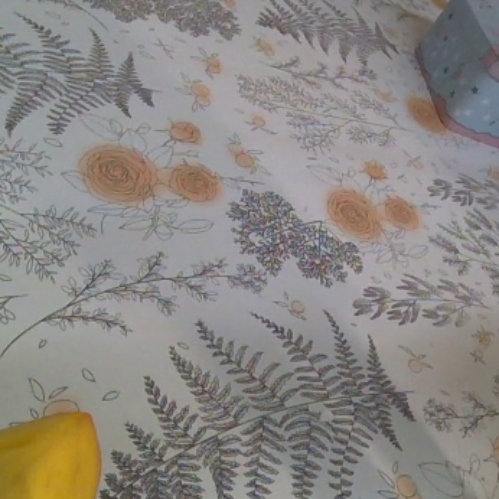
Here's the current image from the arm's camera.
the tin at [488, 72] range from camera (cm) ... 45
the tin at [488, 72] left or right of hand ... right
